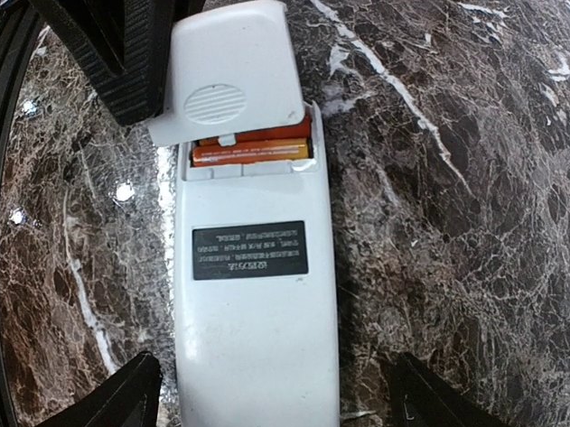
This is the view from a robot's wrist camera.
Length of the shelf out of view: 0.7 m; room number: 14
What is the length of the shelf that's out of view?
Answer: 0.7 m
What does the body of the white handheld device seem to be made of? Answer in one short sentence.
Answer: It seems to be made of smooth, hard plastic.
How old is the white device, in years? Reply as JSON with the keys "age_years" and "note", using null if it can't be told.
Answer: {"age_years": null, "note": "The photo can't show how old the device is."}
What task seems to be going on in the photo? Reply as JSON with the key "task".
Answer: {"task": "removing or fitting the battery cover of a white handheld device"}
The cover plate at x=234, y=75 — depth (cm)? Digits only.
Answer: 7.4
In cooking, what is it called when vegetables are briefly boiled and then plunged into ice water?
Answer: Blanching
